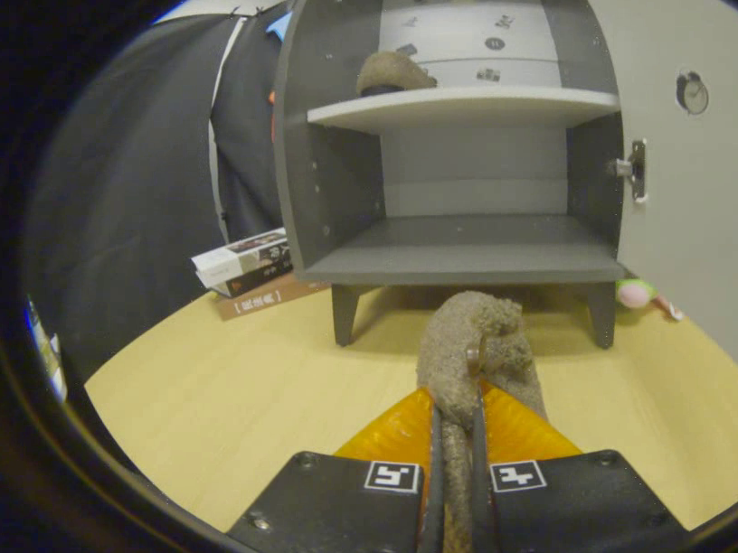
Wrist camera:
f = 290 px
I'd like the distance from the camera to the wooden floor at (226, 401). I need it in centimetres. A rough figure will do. 31 centimetres
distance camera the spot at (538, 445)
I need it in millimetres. 71 millimetres
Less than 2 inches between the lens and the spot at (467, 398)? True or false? false
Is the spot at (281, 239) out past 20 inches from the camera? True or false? true
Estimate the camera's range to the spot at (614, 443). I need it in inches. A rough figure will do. 6 inches
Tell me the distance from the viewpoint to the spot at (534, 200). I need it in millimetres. 415 millimetres
